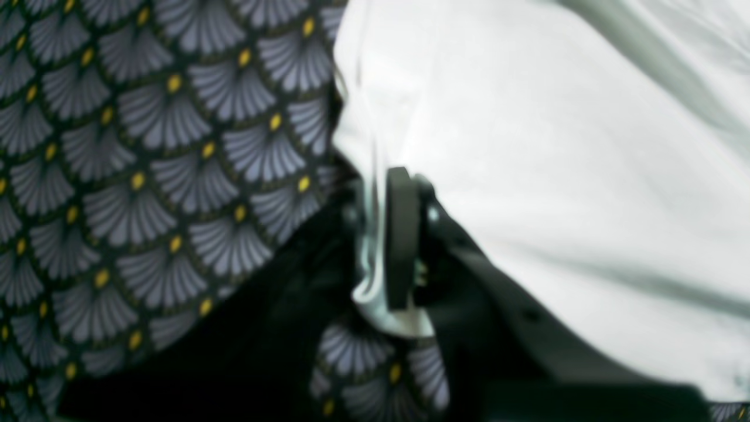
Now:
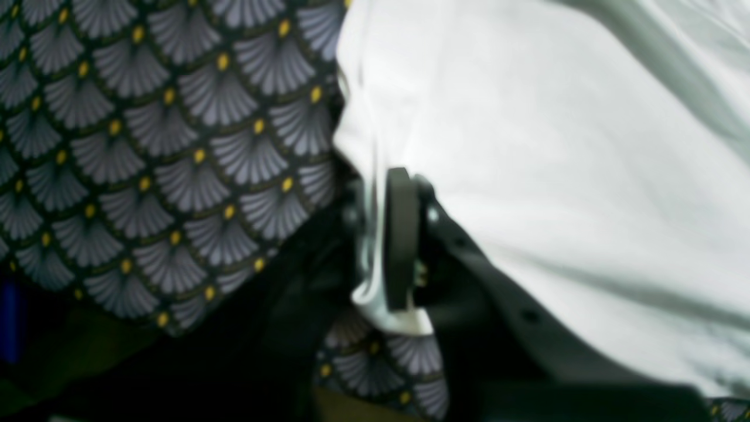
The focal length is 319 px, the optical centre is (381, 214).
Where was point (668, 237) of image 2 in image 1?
out of view
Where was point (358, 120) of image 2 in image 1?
moved
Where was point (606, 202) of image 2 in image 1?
out of view
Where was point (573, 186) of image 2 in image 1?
out of view
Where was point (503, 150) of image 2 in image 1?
out of view
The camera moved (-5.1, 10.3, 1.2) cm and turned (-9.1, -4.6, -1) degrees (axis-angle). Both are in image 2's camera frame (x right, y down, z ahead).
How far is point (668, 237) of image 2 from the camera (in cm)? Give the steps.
Match in image 1: out of view, so can't triangulate
Estimated depth ≈ 12.8 cm
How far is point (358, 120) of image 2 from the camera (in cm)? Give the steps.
Match in image 1: it moved, so can't triangulate
Estimated depth ≈ 11.7 cm
